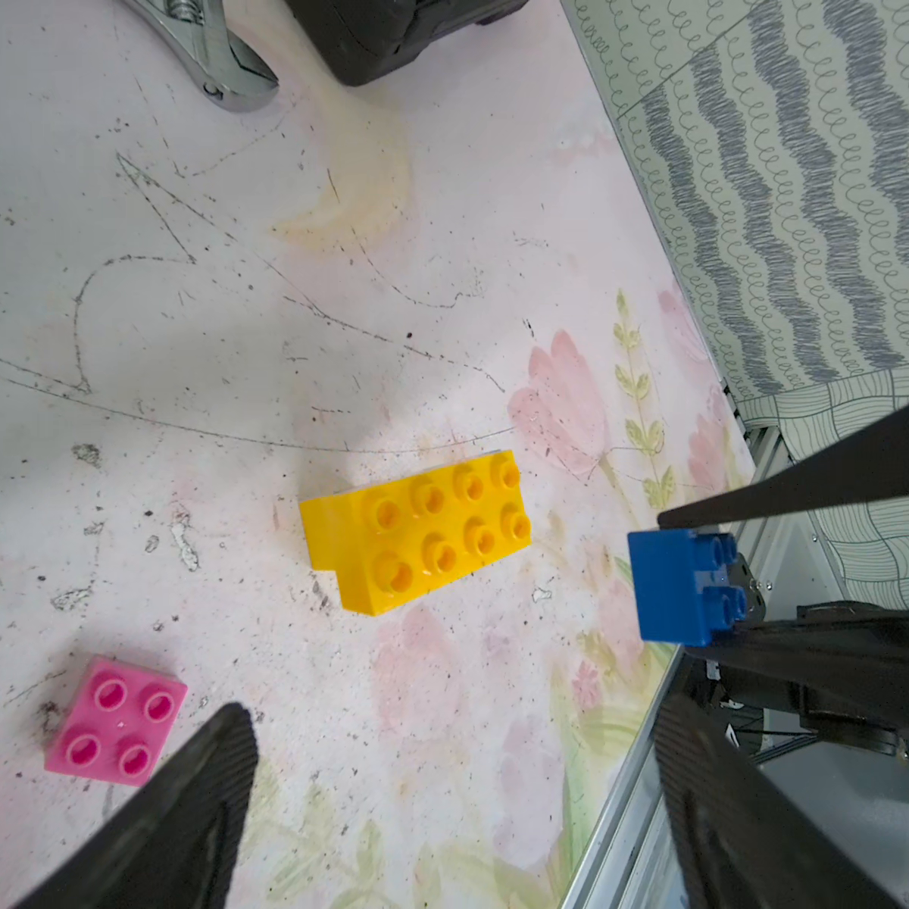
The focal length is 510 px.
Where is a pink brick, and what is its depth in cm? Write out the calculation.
Position in the image: (105, 746)
Edge pixels: (70, 706), (162, 745)
Size in the image = √((162 − 70)² + (745 − 706)²) = 100 px
Real size ≈ 3.3 cm
Depth = focal length × real size / size in the image = 510 × 3.3 / 100 = 16.8 cm
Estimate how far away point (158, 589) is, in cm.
20.4
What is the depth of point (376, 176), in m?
0.31
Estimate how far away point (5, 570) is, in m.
0.18
